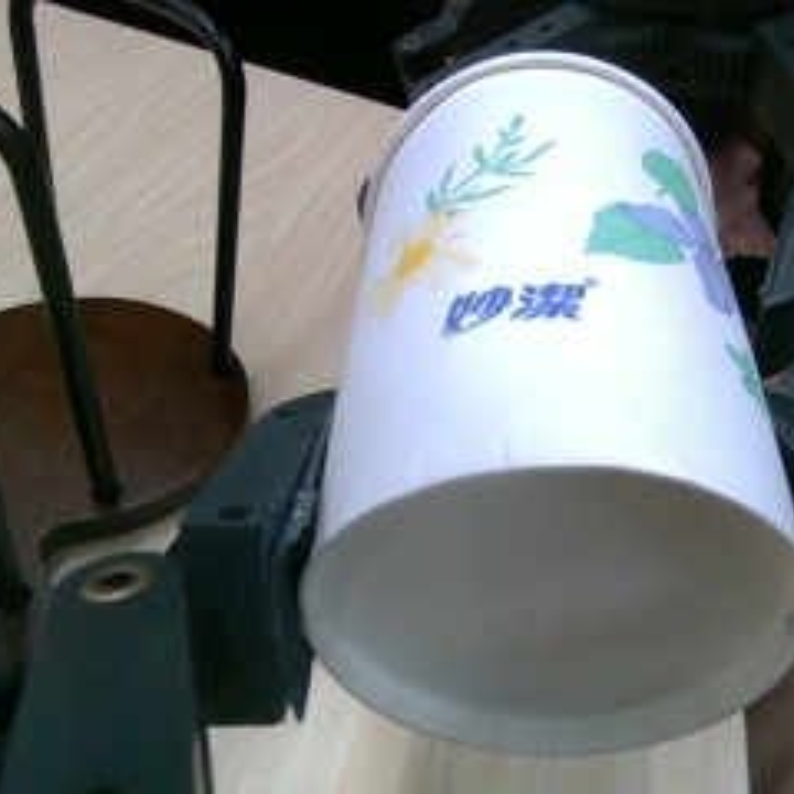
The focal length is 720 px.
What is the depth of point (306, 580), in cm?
6.9
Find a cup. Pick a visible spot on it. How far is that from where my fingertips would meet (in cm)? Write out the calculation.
Where the fingertips would meet: at (531, 445), depth: about 11.4 cm
Cup: at (547, 411), depth: about 6.2 cm
Ahead = object depth - fingertip depth = 6.2 - 11.4 = -5.2 cm
Right of the fingertips: about -0.3 cm
Down from the fingertips: about -0.6 cm
Straight-line distance = sqrt(ahead^2 + right^2 + down^2) = sqrt((-5.2)^2 + (-0.3)^2 + (-0.6)^2) = 5.2 cm
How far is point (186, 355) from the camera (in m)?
0.26
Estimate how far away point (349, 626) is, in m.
0.07
